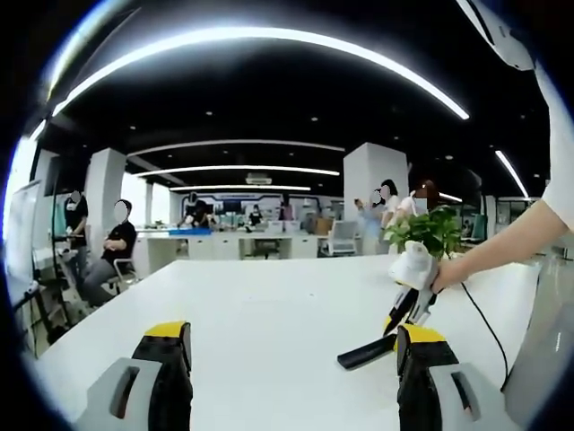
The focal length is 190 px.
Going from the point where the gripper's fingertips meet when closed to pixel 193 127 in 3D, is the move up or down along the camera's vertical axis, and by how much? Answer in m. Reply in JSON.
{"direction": "up", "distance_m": 1.817}

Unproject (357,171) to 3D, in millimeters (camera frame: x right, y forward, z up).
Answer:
(1197, 3456, 1188)

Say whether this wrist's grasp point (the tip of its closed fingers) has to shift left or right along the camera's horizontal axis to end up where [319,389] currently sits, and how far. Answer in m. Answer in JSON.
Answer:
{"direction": "right", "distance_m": 0.038}

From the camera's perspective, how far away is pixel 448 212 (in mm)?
626

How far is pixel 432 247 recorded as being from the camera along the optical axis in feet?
2.02

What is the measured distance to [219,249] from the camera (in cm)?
261.3

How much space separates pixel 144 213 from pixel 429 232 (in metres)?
6.10

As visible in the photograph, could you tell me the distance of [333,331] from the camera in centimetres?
38.7

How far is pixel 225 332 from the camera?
1.188 feet

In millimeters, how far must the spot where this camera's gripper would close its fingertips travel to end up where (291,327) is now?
332

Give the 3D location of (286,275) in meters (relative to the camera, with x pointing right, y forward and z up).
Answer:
(-0.045, 0.843, -0.193)

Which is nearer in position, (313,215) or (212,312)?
(212,312)

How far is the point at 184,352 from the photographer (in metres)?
0.07

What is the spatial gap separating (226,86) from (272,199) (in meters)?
3.67

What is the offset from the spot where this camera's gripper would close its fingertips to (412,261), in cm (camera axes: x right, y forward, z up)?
(18.9, 13.8, 0.4)

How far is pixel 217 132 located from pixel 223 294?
10.477 ft

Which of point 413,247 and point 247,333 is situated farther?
point 247,333

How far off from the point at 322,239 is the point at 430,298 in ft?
9.40

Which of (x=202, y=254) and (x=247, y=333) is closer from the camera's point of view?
(x=247, y=333)

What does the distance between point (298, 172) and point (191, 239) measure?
3.55m

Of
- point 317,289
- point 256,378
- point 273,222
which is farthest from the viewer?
point 273,222

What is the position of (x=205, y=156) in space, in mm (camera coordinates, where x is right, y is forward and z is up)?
(-2172, 3912, 1817)

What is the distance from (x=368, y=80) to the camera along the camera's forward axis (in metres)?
1.56

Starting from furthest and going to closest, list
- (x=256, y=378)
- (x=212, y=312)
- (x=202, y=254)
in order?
1. (x=202, y=254)
2. (x=212, y=312)
3. (x=256, y=378)

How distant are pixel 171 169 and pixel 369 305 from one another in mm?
5505

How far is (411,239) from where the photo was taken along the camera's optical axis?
2.263 feet

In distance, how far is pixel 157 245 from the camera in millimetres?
2515
